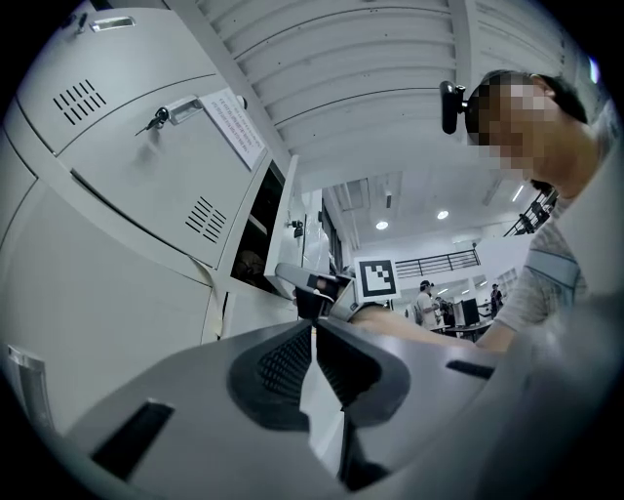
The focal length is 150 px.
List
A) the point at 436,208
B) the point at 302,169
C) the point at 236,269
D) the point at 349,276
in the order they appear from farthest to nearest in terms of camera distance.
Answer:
the point at 436,208, the point at 302,169, the point at 236,269, the point at 349,276

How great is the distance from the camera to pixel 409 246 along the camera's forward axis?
578.1cm

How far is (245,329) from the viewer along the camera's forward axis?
0.258 m

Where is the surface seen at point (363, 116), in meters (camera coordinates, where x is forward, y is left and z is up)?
(1.049, -0.457, 1.242)

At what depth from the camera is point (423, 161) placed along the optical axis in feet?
3.819

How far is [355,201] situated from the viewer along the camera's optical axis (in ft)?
15.708

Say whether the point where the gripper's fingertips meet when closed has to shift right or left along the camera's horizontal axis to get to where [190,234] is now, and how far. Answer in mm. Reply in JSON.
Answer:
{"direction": "left", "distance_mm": 201}

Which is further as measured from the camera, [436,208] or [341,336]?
[436,208]

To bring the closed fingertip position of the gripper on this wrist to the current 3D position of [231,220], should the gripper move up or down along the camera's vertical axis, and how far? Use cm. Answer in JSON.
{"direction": "up", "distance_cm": 11.5}

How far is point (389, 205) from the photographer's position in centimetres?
462.0

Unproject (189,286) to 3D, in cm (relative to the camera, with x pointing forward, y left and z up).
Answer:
(17.6, 18.5, -5.4)

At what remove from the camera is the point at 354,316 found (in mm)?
202

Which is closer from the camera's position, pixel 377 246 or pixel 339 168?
pixel 339 168

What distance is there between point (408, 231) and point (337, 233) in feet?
10.073

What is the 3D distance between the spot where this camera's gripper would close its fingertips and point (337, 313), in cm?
9.0

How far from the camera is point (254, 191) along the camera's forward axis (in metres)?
0.356

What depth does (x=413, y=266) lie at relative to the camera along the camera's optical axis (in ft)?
18.075

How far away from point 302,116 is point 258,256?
140.8 centimetres

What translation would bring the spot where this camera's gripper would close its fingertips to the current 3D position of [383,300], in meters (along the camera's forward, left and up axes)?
(0.077, -0.088, -0.016)

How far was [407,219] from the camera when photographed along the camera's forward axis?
16.734 feet

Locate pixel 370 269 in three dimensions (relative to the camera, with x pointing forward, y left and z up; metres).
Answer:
(0.202, -0.080, -0.027)

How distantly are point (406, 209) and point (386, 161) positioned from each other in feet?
14.445

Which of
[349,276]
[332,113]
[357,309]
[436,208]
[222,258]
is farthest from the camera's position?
[436,208]

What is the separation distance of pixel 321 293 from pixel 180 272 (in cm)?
21.1

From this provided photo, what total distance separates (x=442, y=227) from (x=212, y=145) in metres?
7.650

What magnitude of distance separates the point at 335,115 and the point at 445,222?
6.515m

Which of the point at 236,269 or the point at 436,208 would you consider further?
the point at 436,208
